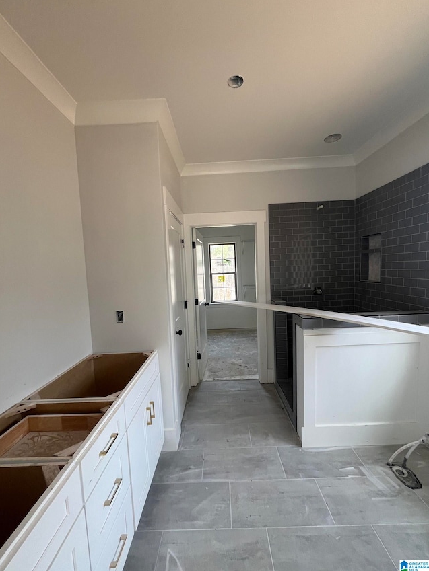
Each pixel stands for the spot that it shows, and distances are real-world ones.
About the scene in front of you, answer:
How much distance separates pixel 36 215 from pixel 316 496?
8.12 ft

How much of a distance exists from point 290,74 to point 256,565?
112 inches

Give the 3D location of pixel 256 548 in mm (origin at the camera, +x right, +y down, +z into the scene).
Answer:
(225, 1422, 1345)

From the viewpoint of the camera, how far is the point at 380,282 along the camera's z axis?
8.72 feet

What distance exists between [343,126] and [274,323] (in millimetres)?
2167

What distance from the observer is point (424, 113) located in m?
2.00

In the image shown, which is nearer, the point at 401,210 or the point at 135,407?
the point at 135,407

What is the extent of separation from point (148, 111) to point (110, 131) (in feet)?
1.07

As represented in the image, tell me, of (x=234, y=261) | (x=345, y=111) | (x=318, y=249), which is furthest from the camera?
(x=234, y=261)

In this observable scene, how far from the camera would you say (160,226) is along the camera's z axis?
193 centimetres

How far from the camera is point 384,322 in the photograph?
60.2 inches

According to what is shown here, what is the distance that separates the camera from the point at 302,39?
1.37 meters

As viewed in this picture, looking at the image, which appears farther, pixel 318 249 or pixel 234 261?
pixel 234 261

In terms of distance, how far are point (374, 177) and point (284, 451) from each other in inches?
113

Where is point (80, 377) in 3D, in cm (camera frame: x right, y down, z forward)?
(-95, 66, 177)

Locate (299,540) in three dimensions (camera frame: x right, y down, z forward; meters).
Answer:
(0.47, 1.41, 1.37)

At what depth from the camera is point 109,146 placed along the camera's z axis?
1.88m

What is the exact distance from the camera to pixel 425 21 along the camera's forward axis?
1.29m

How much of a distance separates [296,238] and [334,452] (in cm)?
223

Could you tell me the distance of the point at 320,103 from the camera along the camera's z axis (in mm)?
1937

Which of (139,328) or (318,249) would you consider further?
(318,249)

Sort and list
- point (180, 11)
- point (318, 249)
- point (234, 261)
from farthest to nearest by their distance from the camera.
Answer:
1. point (234, 261)
2. point (318, 249)
3. point (180, 11)

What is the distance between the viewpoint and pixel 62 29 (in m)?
1.25
